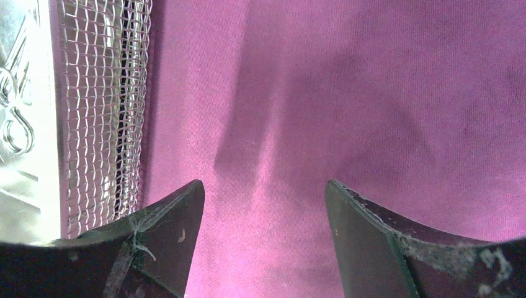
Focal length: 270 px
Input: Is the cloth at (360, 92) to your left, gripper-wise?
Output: No.
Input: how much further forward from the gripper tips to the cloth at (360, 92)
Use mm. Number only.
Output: 28
